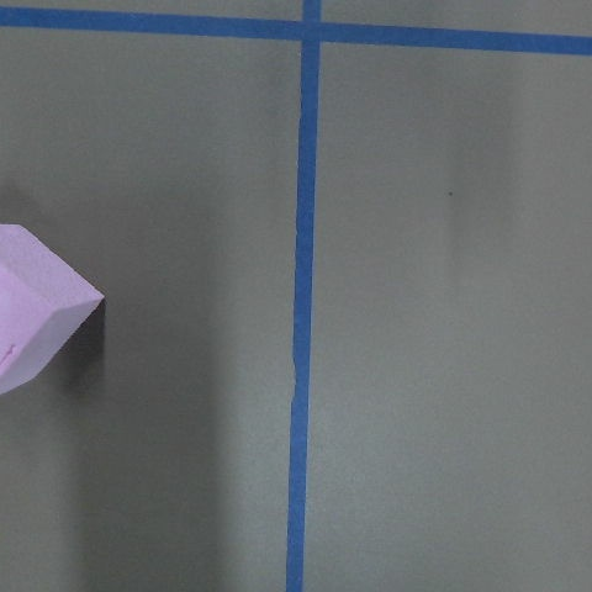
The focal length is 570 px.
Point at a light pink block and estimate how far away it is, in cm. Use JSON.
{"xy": [8, 326], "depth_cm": 25.5}
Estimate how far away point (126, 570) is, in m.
0.334
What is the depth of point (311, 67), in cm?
31.1
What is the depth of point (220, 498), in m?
0.332
